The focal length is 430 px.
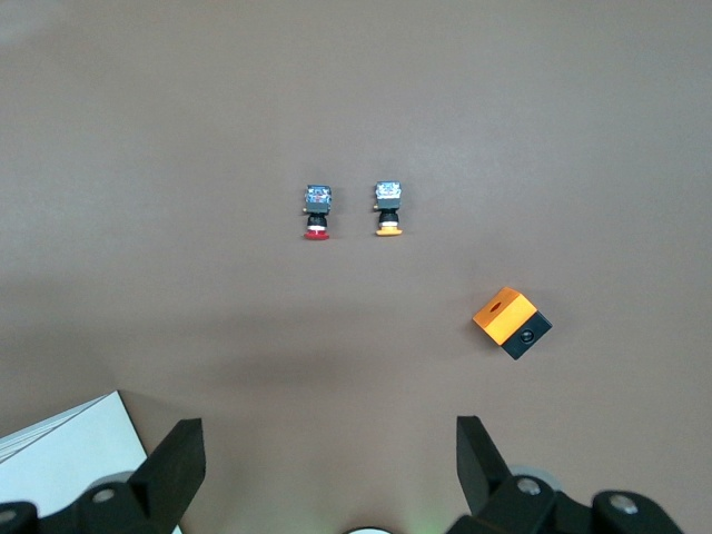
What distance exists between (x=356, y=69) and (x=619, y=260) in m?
0.491

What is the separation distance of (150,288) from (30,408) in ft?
0.967

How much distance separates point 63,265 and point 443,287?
1.982 ft

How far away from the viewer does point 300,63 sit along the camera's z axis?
0.639 meters

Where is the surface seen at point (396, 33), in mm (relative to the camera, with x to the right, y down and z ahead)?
(56, -345, 629)

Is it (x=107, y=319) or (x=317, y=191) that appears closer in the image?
(x=317, y=191)

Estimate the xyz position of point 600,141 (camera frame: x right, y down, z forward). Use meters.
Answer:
(0.360, -0.189, 0.635)

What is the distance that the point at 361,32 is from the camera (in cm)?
63.1

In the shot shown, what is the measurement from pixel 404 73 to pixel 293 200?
0.251 meters

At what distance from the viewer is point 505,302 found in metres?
0.616

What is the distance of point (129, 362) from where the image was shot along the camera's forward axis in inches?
27.37

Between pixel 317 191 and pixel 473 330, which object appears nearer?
pixel 317 191

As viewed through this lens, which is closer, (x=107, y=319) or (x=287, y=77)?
(x=287, y=77)

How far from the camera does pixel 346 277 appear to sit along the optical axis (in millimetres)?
671

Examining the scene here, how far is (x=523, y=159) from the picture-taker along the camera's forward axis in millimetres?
643

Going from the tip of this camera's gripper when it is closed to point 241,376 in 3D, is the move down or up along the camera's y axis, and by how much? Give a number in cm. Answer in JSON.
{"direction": "down", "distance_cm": 11.4}

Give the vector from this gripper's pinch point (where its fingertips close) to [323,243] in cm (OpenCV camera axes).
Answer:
(-4.4, -9.9, 50.3)

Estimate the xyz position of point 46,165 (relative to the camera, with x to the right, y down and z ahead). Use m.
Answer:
(-0.490, -0.162, 0.668)

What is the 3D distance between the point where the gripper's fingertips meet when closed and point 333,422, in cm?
56.6

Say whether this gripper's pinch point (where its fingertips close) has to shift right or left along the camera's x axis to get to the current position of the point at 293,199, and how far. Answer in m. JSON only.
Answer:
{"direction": "left", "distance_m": 0.090}

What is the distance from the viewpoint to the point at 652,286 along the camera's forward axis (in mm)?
654

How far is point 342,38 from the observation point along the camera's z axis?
0.632 meters

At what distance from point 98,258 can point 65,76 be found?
28.3 cm

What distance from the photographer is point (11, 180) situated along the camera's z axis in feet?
2.205

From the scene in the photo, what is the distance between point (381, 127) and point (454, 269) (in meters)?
0.243
